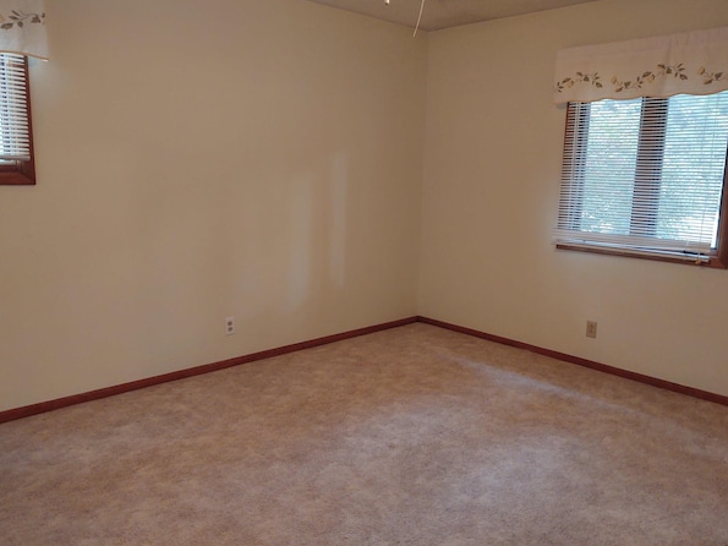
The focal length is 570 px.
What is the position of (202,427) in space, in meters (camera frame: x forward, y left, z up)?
(3.01, 0.84, -0.81)

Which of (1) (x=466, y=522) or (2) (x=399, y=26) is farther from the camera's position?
(2) (x=399, y=26)

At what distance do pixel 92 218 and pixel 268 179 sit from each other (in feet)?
3.87

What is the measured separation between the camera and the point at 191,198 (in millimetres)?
3578

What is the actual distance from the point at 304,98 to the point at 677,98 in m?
2.42

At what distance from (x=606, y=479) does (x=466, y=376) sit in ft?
4.35

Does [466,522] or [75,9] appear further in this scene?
[75,9]

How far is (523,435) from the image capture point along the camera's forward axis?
3000 mm

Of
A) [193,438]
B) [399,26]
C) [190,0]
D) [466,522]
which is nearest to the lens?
[466,522]

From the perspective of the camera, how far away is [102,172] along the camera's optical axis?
10.5 feet

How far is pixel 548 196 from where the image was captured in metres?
4.15

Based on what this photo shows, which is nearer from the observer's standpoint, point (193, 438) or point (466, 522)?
point (466, 522)

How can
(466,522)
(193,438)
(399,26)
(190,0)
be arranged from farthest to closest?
(399,26)
(190,0)
(193,438)
(466,522)

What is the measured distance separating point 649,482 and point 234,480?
185 cm

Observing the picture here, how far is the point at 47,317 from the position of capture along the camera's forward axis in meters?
3.11

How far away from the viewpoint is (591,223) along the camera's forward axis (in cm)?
392

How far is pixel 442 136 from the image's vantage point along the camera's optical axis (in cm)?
479

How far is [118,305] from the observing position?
132 inches

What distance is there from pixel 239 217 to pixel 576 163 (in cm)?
235

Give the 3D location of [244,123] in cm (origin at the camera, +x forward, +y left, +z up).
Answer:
(375, 79, 98)

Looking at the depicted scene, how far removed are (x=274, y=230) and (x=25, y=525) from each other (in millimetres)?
2309

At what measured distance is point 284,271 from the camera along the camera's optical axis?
13.6ft

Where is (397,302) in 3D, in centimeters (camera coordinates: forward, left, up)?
(499, -29, -26)
